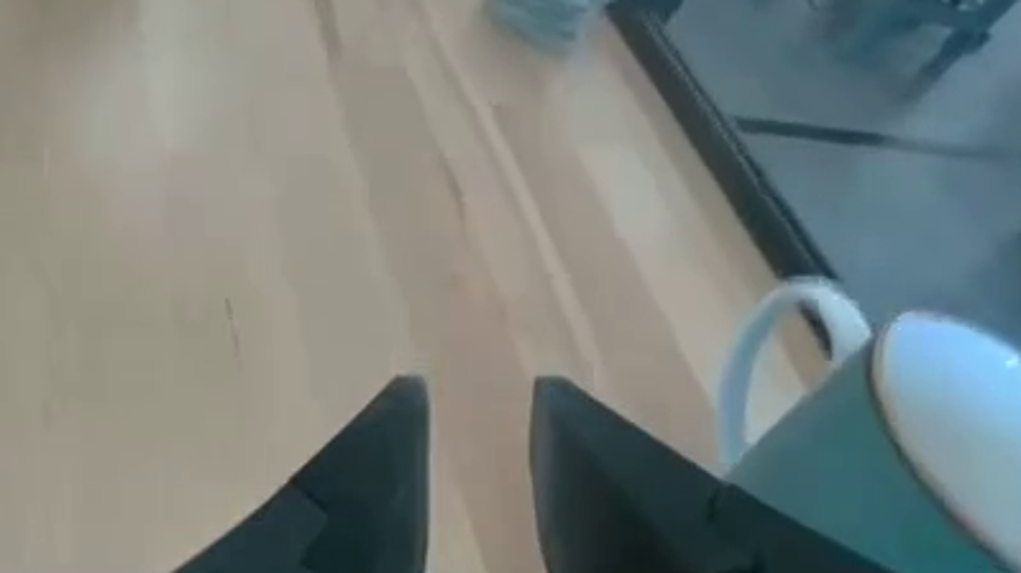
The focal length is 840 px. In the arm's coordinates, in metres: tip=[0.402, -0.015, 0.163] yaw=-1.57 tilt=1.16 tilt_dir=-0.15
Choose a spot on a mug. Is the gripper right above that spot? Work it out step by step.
Mug: pixel (976, 466)
Going straight down, the gripper lands: below the picture
Error right in the picture ≈ 0.178 m
Error up in the picture ≈ 0.064 m
Picture right, in the arm's axes = (cos(yaw), sin(yaw)) = (cos(-1.57), sin(-1.57)) = (0.001, -1.000)
Picture up, in the arm's axes = (-sin(yaw), cos(yaw)) = (1.000, 0.001)
Move = error right × picture right + error up × picture up = 0.178 × (0.001, -1.000) + 0.064 × (1.000, 0.001) = (0.064, -0.178) m
Target = tip + move = (0.402, -0.015) + (0.064, -0.178) = (0.466, -0.193) m
Distance to move = √(0.064² + (-0.178)²) = 0.189 m
Lined up (within 0.02 m)? 0.189 ≥ 0.02, so no
